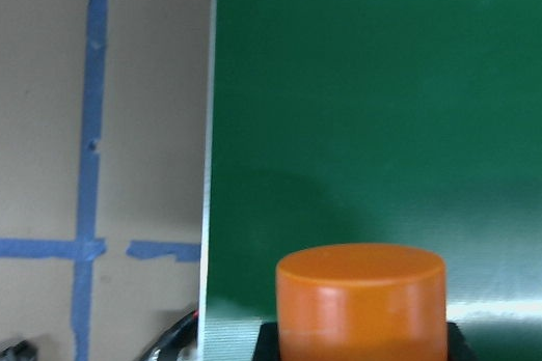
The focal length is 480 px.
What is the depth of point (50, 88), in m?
0.247
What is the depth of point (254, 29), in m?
0.182
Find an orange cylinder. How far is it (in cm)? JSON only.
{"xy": [361, 307], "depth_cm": 11.2}
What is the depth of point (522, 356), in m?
0.190
